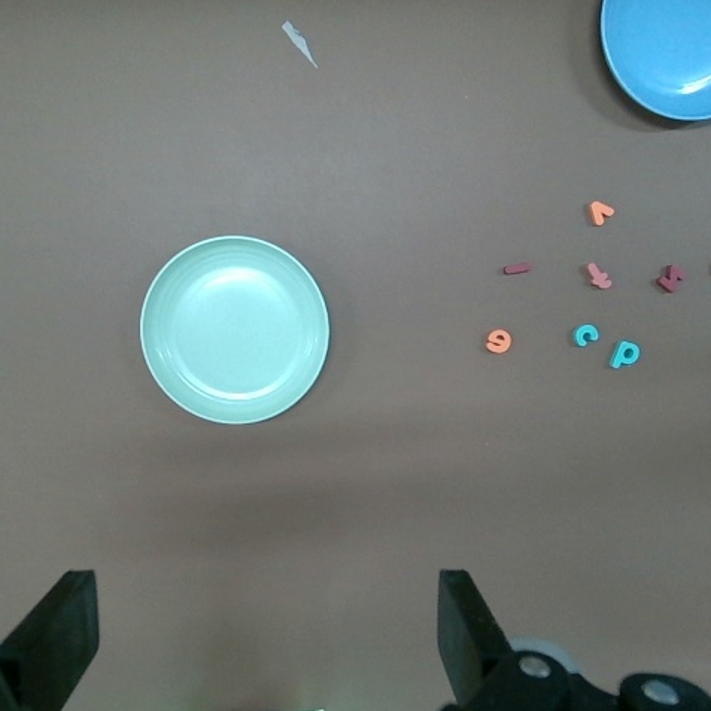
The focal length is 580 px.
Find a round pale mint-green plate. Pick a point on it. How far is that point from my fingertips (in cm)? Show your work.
Where the fingertips would meet: pixel (269, 582), depth ~ 16.4 cm
Round pale mint-green plate: pixel (233, 324), depth ~ 62.2 cm
Forward = object depth - fingertip depth = 62.2 - 16.4 = 45.8 cm
Right of the fingertips ~ -6.7 cm
Down from the fingertips ~ -10.5 cm
Straight-line distance = sqrt(forward**2 + right**2 + down**2) = sqrt(45.8**2 + (-6.7)**2 + (-10.5)**2) = 47.5 cm
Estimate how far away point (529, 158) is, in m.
0.611
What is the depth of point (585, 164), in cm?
61.3
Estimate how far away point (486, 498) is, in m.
0.662
